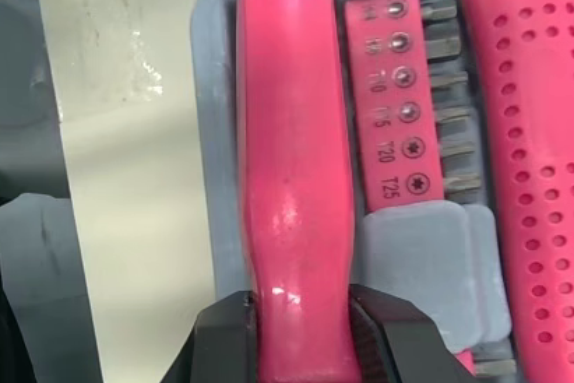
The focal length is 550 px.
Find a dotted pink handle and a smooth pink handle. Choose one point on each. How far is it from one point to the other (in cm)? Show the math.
Dotted pink handle: at (549, 169), depth ≈ 11.1 cm
Smooth pink handle: at (291, 127), depth ≈ 10.0 cm
Offset across the image ≈ 5.4 cm
Depth offset = 11.1 − 10.0 = 1.1 cm
Total distance = √(offset across the image² + depth offset²) = √(5.4² + 1.1²) = 5.5 cm
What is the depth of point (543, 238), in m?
0.109
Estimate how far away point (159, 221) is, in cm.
14.7
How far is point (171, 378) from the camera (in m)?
0.073
